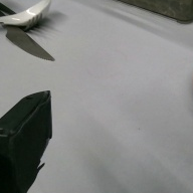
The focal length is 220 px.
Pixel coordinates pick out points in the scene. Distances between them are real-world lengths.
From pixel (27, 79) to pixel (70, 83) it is 46 mm.
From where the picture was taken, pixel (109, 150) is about 146 mm away.
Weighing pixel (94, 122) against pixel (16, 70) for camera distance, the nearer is pixel (94, 122).
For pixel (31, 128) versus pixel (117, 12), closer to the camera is pixel (31, 128).
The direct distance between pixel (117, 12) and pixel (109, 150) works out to 186 mm.
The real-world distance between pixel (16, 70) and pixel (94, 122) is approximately 113 mm.
